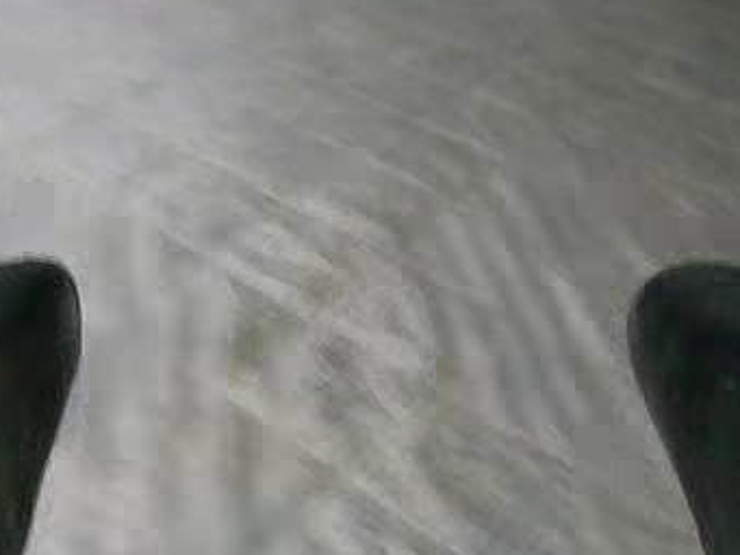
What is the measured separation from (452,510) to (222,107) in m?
0.435

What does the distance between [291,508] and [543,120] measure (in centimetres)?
51.3

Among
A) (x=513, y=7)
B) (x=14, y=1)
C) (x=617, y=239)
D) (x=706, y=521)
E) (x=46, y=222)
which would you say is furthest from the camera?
(x=513, y=7)

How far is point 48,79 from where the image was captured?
760 mm

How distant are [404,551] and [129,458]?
15.5cm

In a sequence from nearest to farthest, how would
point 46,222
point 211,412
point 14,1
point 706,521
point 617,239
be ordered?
1. point 706,521
2. point 211,412
3. point 46,222
4. point 617,239
5. point 14,1

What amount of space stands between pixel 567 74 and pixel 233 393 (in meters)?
0.577

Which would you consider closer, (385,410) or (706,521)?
(706,521)

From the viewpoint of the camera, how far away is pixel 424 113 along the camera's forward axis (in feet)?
2.687

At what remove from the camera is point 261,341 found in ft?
1.828

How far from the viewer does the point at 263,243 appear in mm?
633

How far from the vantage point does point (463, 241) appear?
2.215 feet

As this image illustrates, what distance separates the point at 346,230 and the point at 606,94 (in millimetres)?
392

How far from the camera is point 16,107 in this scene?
71.9cm

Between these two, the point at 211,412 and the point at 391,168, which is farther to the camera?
the point at 391,168

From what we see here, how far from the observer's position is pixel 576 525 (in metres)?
0.490

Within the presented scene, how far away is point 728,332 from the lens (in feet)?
0.286

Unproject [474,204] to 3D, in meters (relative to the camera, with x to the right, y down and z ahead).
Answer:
(0.083, -0.058, 0.718)

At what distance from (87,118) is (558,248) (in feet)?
1.308

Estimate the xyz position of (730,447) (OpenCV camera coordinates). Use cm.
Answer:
(3.4, 1.6, 8.6)

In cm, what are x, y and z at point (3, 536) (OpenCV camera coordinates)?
(-3.4, 2.4, 8.0)

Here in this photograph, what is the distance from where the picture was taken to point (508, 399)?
1.822 ft

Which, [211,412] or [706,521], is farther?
[211,412]
